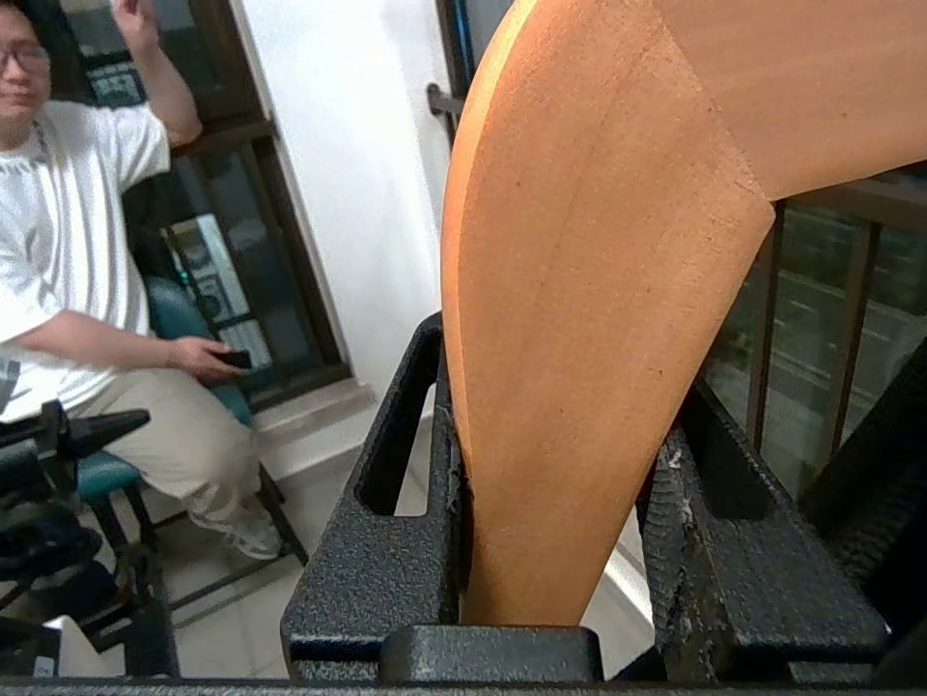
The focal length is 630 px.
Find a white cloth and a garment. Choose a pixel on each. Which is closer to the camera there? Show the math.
White cloth: at (7, 216), depth ≈ 107.4 cm
Garment: at (191, 452), depth ≈ 120.6 cm
Comparison: 107.4 < 120.6
Closer to the camera: white cloth
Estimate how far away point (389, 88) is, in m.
1.624
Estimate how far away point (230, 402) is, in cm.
140.3
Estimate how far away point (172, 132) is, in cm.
132.2
